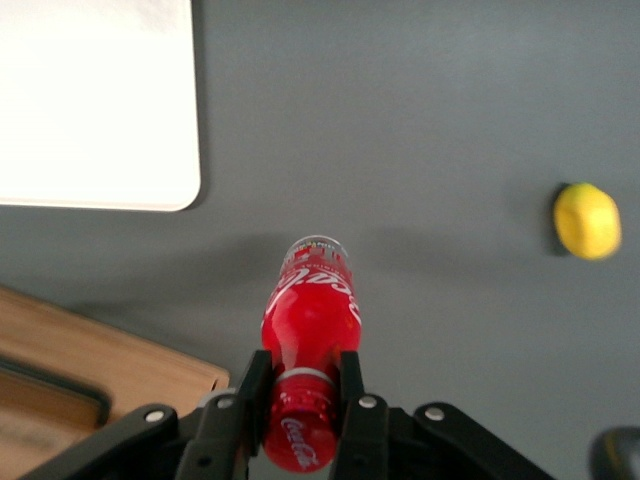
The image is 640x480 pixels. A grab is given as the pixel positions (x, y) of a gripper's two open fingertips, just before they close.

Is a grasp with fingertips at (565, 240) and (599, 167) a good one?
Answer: No

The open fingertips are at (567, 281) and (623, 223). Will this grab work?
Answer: No

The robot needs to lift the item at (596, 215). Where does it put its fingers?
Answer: [[554, 250], [610, 188]]

